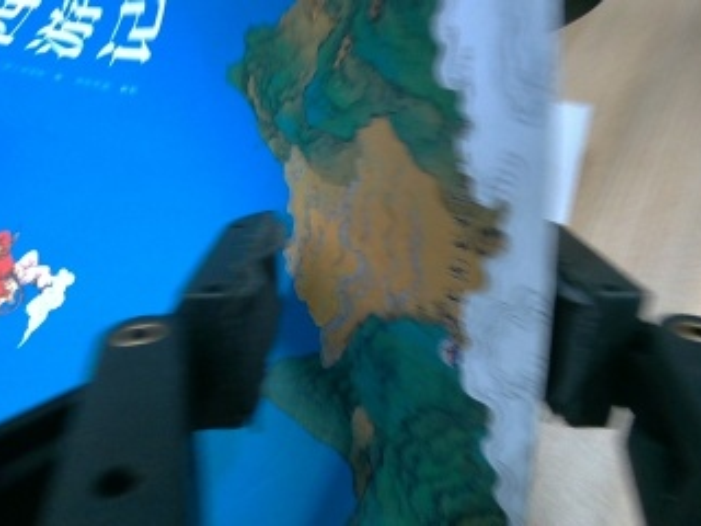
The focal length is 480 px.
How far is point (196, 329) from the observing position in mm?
74

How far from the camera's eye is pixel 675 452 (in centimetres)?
5.7

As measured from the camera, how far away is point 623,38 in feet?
0.641

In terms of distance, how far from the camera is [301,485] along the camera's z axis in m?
0.117

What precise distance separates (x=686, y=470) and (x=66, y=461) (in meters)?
0.067

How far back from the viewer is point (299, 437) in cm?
11.9

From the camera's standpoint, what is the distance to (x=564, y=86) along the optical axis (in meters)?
0.184

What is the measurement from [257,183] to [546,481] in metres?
0.120

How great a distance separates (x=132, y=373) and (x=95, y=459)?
1.4 centimetres

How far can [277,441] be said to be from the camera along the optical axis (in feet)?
0.390

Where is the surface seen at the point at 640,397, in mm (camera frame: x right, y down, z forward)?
(42, 20, 68)

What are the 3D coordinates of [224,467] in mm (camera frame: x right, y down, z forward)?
(-31, 50, 117)

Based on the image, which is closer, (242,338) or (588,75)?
(242,338)

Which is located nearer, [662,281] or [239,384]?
[239,384]

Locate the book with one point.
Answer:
(115,132)

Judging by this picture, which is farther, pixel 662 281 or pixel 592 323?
pixel 662 281

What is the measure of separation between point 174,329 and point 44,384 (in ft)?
0.300

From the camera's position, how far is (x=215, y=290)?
75mm
